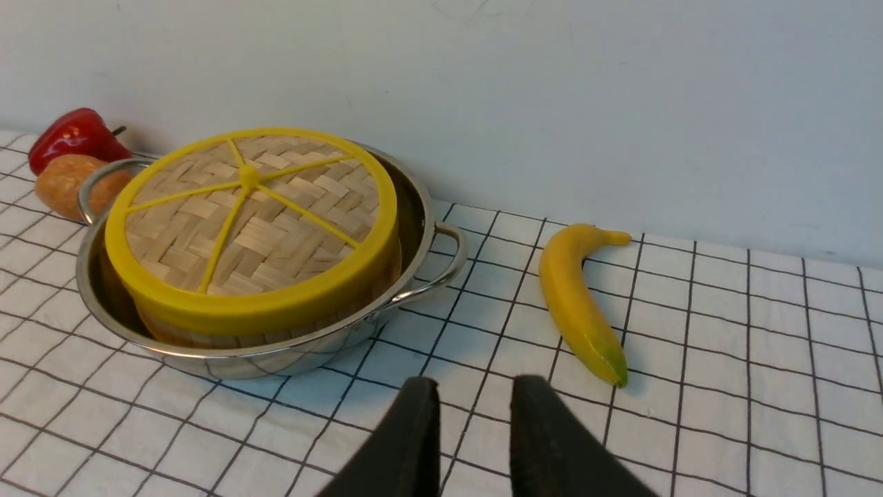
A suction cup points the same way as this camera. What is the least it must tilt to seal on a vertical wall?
42°
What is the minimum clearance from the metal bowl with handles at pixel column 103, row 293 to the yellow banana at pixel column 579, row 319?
7 cm
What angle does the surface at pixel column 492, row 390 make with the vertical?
90°
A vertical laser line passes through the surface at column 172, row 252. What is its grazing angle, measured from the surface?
73°
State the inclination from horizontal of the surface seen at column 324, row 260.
18°
